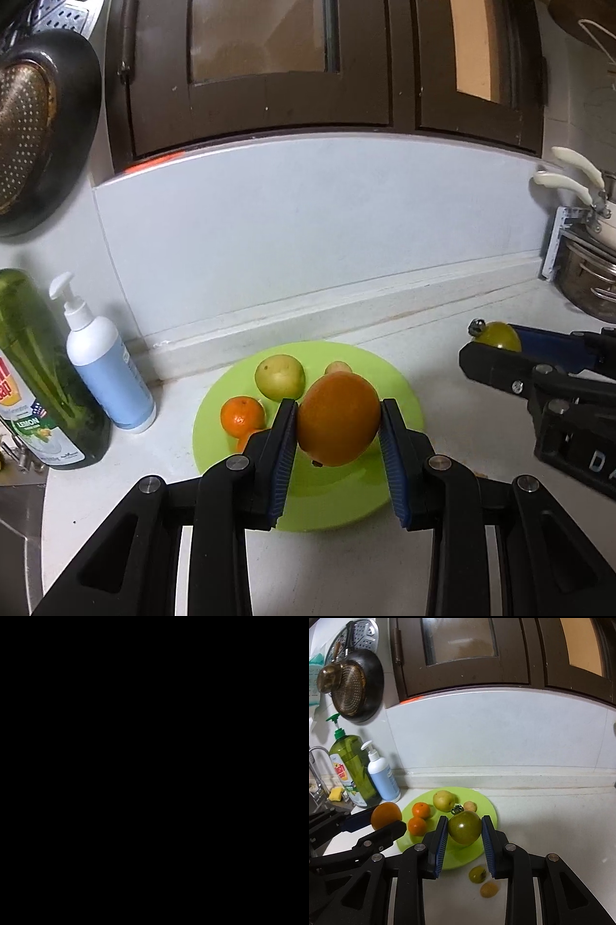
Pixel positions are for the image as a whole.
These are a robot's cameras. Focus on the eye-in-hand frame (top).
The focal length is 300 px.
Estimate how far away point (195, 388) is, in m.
0.329
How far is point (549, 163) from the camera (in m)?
0.408
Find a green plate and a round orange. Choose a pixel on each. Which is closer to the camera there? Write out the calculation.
Green plate: at (405, 390), depth ≈ 29.6 cm
Round orange: at (339, 419), depth ≈ 10.1 cm
Depths: 10.1 < 29.6
Answer: round orange
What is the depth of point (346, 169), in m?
0.299
